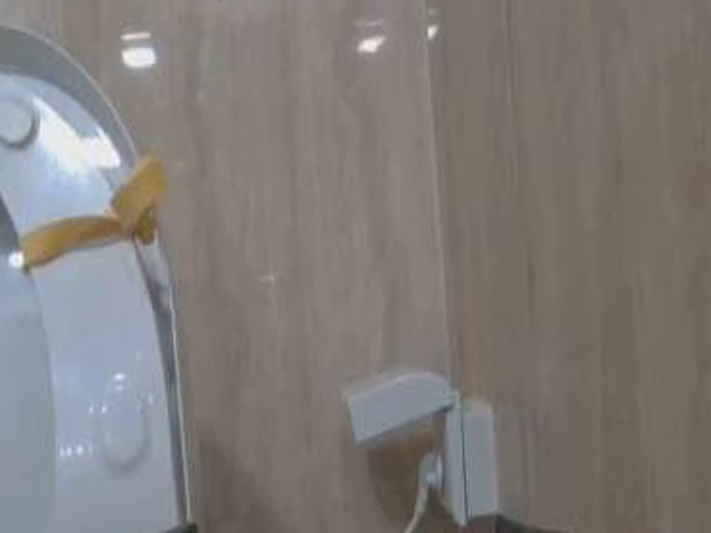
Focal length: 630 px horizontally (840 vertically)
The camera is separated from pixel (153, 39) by 791 mm.
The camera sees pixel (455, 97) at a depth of 760 mm.
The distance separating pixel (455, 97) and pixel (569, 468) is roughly 373 mm.
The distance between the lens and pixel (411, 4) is 823 mm.
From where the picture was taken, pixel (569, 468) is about 517 mm away.
